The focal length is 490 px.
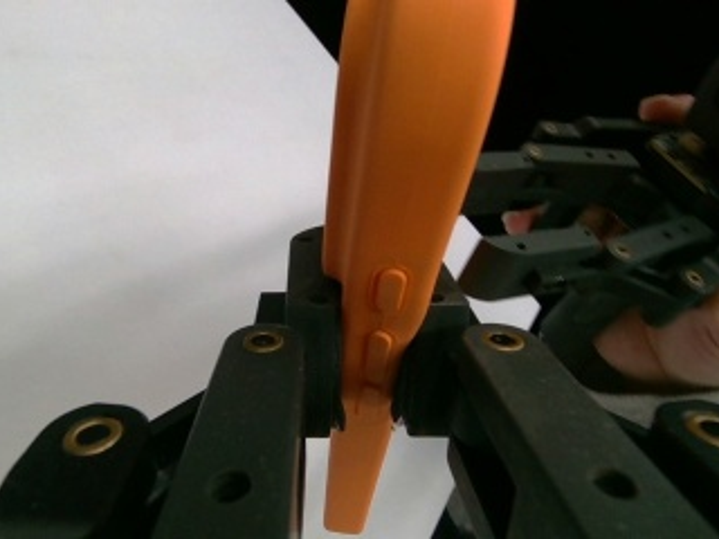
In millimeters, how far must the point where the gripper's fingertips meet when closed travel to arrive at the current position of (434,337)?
32

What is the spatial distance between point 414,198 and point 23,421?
0.190m

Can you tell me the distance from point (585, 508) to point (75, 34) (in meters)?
0.378

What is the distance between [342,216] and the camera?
75 mm

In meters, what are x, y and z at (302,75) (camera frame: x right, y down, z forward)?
(-0.059, -0.198, 0.492)

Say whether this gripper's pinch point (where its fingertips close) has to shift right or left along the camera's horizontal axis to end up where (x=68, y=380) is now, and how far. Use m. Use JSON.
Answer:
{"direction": "left", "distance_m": 0.125}

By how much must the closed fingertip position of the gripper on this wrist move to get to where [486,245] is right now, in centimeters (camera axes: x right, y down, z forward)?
(3.7, -0.9, 4.1)

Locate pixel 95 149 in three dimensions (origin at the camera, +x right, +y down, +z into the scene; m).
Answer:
(-0.152, -0.069, 0.270)

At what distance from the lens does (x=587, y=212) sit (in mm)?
216

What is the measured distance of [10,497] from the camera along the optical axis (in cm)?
4.8

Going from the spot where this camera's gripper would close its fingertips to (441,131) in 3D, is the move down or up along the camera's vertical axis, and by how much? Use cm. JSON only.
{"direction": "up", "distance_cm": 1.9}

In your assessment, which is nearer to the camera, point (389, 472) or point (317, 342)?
point (317, 342)

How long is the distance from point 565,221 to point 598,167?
1.06 inches

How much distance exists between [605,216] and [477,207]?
6.5cm

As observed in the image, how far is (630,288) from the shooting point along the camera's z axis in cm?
16.6

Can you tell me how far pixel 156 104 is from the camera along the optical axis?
0.325 metres

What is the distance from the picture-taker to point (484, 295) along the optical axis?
16.4cm

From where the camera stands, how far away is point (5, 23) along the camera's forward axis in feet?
0.901

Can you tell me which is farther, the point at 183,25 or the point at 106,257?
the point at 183,25

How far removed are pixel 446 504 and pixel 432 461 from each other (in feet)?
0.085

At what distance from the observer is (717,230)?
0.593 feet

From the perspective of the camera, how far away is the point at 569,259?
16.3 cm

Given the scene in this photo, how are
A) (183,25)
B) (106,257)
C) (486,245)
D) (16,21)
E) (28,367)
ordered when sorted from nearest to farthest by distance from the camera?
1. (486,245)
2. (28,367)
3. (106,257)
4. (16,21)
5. (183,25)

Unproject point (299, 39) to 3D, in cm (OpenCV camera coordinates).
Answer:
(-6.6, -25.5, 53.5)

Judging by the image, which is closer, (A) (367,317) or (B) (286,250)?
(A) (367,317)

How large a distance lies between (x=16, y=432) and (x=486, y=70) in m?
0.206

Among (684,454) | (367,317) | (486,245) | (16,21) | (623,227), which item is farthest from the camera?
(16,21)
